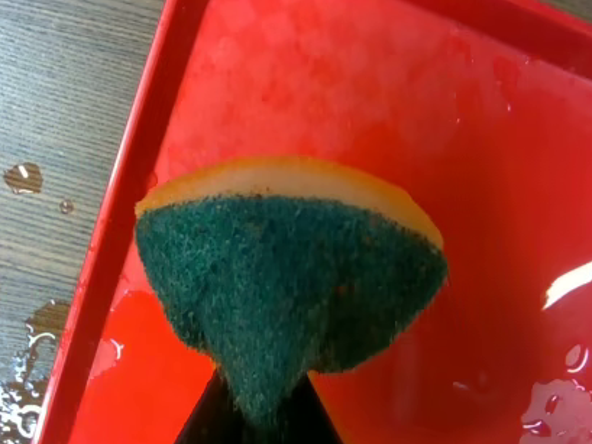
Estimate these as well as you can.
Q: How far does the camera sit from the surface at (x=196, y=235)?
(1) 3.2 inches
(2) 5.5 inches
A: (1) 3.2 inches
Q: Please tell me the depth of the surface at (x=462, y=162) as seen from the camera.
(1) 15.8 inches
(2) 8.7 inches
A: (2) 8.7 inches
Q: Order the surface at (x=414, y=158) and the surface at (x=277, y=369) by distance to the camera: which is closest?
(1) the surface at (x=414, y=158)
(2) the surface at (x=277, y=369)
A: (2) the surface at (x=277, y=369)
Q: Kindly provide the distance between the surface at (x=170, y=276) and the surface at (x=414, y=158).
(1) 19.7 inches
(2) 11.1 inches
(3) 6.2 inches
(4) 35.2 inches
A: (3) 6.2 inches
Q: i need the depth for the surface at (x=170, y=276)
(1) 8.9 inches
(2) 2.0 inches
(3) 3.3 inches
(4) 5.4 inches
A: (3) 3.3 inches
